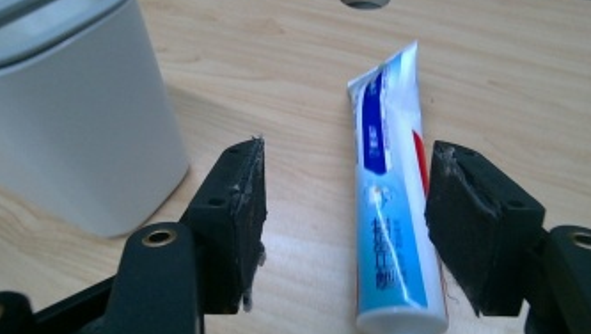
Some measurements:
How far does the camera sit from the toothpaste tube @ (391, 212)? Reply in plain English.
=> The distance from the camera to the toothpaste tube @ (391, 212) is 17.0 cm.
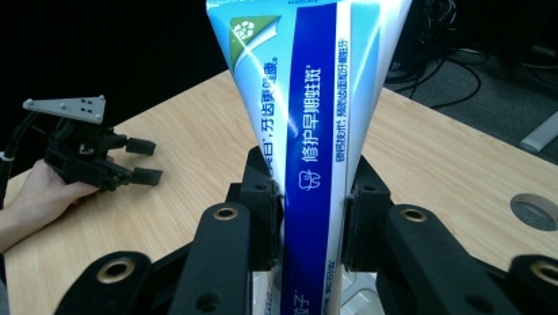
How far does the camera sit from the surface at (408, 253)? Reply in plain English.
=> The distance from the camera to the surface at (408, 253) is 6.2 cm.
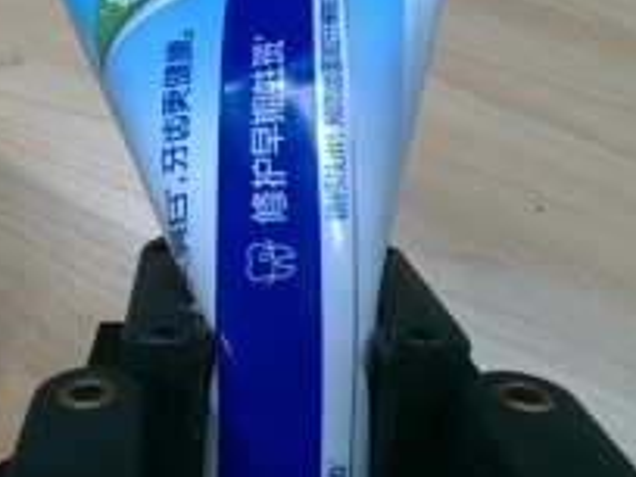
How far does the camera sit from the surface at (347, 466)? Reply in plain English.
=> The distance from the camera to the surface at (347, 466) is 8.3 cm.
